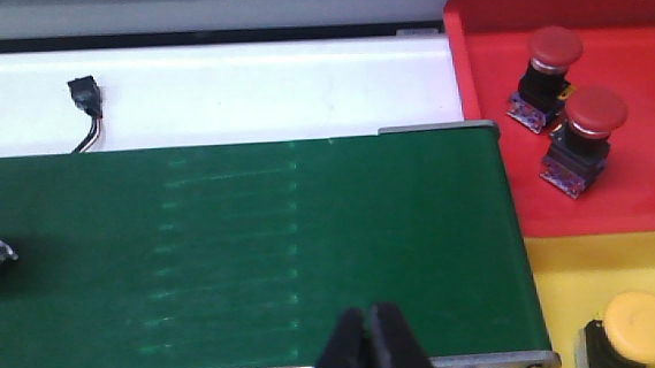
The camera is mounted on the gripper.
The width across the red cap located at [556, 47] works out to 3.6 cm.
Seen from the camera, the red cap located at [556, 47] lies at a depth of 39.5 cm.
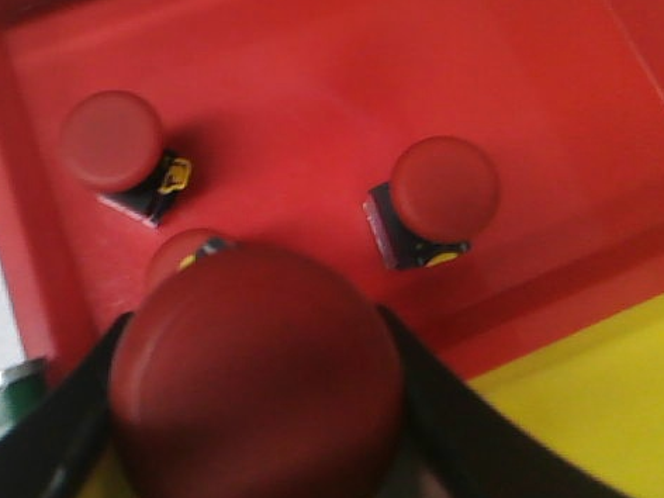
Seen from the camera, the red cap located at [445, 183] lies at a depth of 23.8 cm.
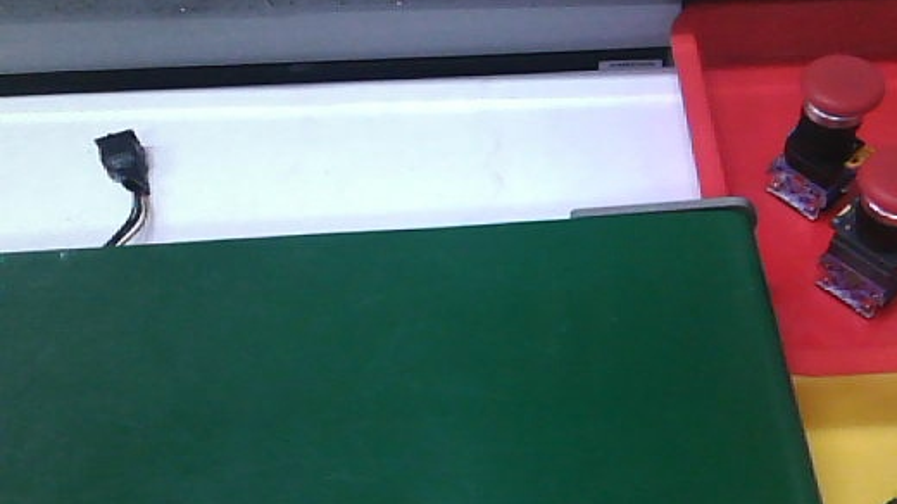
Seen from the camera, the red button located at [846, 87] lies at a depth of 38.7 cm.
